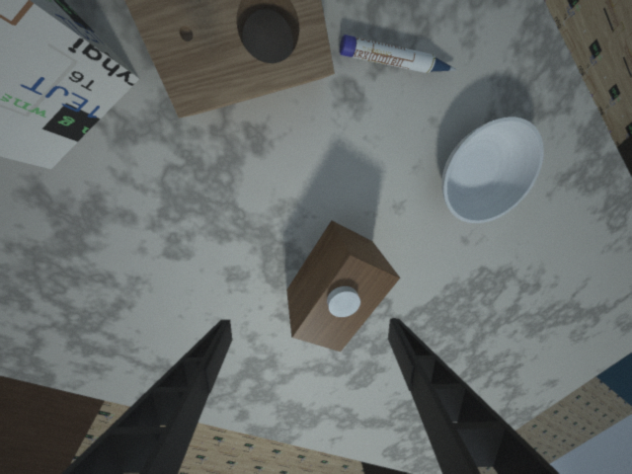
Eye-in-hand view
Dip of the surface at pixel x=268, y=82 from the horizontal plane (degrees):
0
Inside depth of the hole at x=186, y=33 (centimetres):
0.4
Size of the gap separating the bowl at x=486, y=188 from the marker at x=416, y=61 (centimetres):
5.0
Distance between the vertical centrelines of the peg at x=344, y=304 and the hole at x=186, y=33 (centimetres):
20.5
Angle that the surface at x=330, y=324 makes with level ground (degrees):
0
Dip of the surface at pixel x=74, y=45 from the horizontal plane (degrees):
52
